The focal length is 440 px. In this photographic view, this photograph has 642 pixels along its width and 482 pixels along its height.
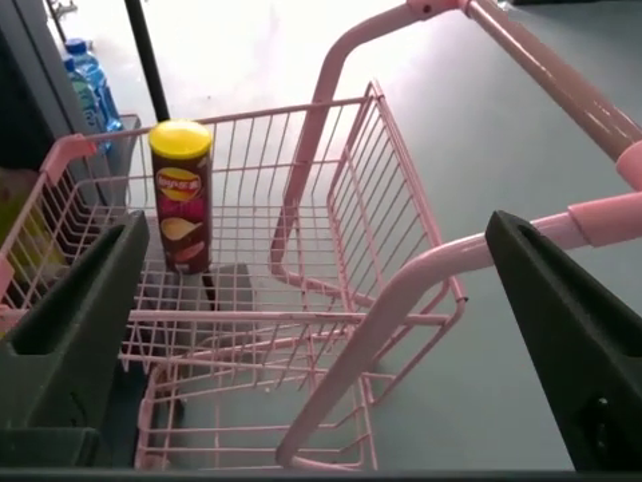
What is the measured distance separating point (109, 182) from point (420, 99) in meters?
1.632

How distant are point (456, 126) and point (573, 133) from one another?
1.486 ft

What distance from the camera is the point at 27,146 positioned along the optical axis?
55.7 cm

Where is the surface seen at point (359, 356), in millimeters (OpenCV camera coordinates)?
(32, 102, 396)

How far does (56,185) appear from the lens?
0.550m

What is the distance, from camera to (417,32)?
7.939 feet

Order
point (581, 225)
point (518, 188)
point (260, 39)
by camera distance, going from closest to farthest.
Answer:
point (581, 225) → point (518, 188) → point (260, 39)

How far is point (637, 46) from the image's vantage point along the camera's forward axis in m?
2.367

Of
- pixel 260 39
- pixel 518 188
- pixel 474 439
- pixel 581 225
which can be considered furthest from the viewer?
pixel 260 39

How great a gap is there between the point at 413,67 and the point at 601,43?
1.018m

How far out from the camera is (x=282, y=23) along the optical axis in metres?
2.470

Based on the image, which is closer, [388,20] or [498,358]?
[388,20]

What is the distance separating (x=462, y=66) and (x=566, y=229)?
2.156 m

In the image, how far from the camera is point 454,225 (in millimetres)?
1554

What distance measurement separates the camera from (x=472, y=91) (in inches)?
80.79

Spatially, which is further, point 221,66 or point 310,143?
point 221,66

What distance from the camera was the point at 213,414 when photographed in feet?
3.239

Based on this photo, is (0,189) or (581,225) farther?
(0,189)

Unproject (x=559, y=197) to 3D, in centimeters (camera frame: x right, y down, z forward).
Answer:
(83.8, -15.5, 164.1)

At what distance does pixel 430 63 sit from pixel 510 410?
1696mm

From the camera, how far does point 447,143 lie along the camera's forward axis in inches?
71.32

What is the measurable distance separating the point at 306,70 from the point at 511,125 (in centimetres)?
96.0

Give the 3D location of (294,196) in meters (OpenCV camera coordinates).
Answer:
(-0.044, -0.073, 0.711)
